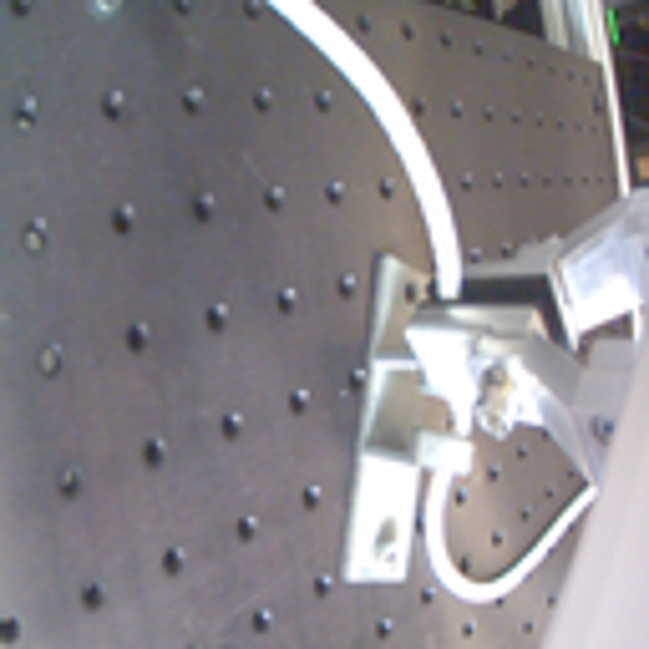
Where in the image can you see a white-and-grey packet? There isn't a white-and-grey packet in this view.
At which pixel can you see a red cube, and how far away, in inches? The camera can't see the red cube from here.
